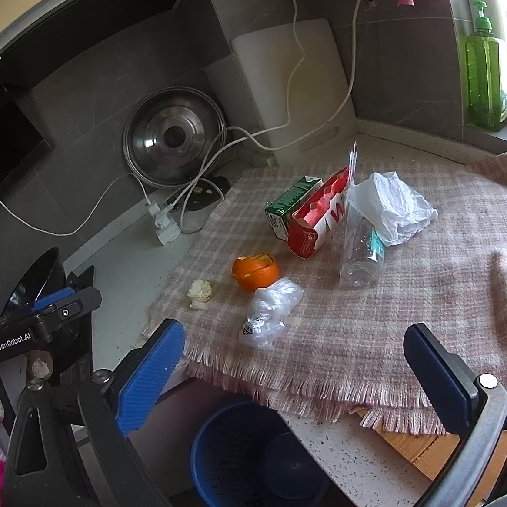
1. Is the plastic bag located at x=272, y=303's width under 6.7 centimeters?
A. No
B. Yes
B
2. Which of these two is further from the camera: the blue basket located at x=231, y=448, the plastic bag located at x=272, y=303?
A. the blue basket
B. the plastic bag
A
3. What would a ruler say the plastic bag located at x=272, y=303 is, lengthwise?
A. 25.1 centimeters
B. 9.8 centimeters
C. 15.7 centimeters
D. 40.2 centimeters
B
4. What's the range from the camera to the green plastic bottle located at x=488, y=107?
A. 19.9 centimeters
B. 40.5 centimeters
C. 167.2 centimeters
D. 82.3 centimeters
B
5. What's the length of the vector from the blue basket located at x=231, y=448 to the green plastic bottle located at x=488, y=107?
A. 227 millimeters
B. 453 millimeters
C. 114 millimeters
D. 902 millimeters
D
